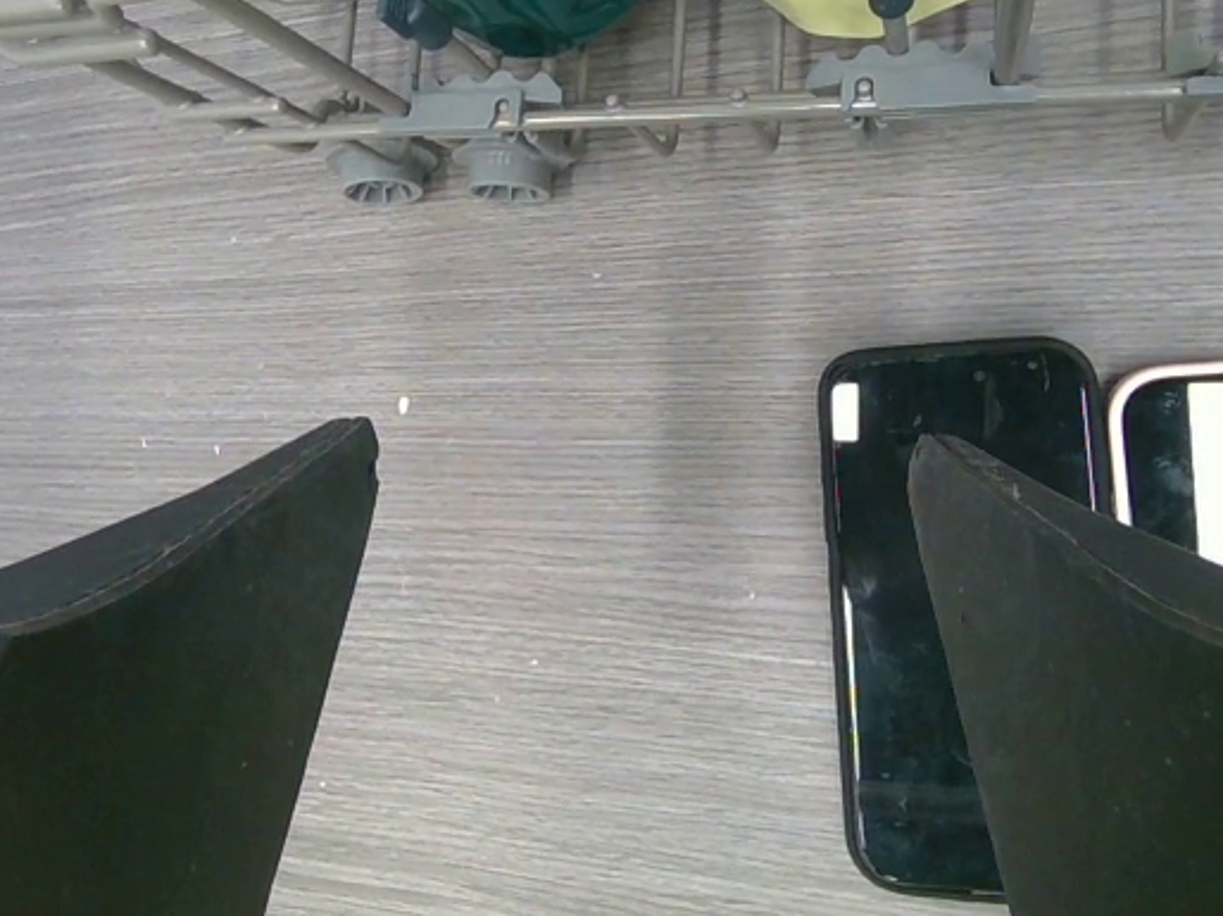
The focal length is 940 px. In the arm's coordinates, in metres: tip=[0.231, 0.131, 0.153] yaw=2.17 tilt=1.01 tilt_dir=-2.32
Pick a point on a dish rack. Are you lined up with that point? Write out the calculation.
Dish rack: pixel (867, 93)
Going straight down, the gripper lands at: (793, 449)
Gap right in the picture: about 0.032 m
Gap up in the picture: about 0.076 m
Picture right, in the arm's axes = (cos(yaw), sin(yaw)) = (cos(2.17), sin(2.17)) = (-0.564, 0.826)
Picture up, in the arm's axes = (-sin(yaw), cos(yaw)) = (-0.826, -0.564)
Move = gap right * picture right + gap up * picture up = 0.032 * (-0.564, 0.826) + 0.076 * (-0.826, -0.564) = (-0.081, -0.016) m
Target = tip + move = (0.231, 0.131) + (-0.081, -0.016) = (0.150, 0.115) m
Length of the move = sqrt((-0.081)^2 + (-0.016)^2) = 0.083 m
Lined up (within 0.02 m)? 0.083 >= 0.02, so no
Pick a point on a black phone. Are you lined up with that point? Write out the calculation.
Black phone: pixel (1019, 398)
Going straight down, the gripper lands at: (793, 449)
Gap right in the picture: about 0.064 m
Gap up in the picture: about 0.014 m
Picture right, in the arm's axes = (cos(yaw), sin(yaw)) = (cos(2.17), sin(2.17)) = (-0.564, 0.826)
Picture up, in the arm's axes = (-sin(yaw), cos(yaw)) = (-0.826, -0.564)
Move = gap right * picture right + gap up * picture up = 0.064 * (-0.564, 0.826) + 0.014 * (-0.826, -0.564) = (-0.048, 0.045) m
Target = tip + move = (0.231, 0.131) + (-0.048, 0.045) = (0.183, 0.176) m
Length of the move = sqrt((-0.048)^2 + 0.045^2) = 0.066 m
Lined up (within 0.02 m)? 0.066 >= 0.02, so no
